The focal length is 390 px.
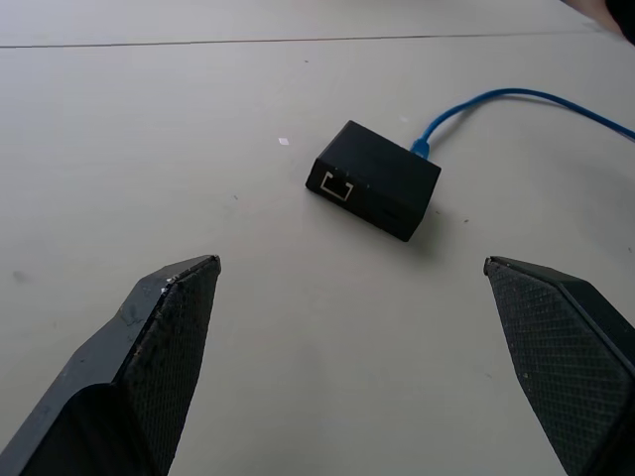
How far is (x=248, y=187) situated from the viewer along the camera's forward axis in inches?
7.25

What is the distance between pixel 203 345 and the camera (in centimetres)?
8.8

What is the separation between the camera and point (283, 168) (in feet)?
0.654

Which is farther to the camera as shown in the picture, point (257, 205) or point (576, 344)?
point (257, 205)

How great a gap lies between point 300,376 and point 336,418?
16 millimetres

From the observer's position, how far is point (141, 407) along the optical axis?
6.1 centimetres

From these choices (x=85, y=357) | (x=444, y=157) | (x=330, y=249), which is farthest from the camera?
(x=444, y=157)

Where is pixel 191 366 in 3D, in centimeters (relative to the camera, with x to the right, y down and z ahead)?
(-2.6, 2.6, 8.0)

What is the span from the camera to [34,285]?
128 millimetres

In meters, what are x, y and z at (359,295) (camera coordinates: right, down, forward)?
(0.017, 0.023, 0.162)

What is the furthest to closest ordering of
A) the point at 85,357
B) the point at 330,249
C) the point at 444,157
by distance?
1. the point at 444,157
2. the point at 330,249
3. the point at 85,357

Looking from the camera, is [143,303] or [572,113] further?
[572,113]

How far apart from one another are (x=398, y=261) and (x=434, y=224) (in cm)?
3.7

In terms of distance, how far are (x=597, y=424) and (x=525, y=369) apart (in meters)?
0.022

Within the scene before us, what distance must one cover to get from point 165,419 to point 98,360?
17mm

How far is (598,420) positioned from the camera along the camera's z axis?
0.200 feet

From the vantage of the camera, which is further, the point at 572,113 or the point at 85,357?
the point at 572,113

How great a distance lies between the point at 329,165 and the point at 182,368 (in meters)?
0.128

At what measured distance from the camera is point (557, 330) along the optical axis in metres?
0.072

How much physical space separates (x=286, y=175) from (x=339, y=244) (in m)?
0.047

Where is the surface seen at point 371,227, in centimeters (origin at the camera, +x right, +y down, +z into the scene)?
(2.6, -0.6, 19.2)

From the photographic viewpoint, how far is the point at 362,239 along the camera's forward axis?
185 millimetres

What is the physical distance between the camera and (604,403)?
0.197ft
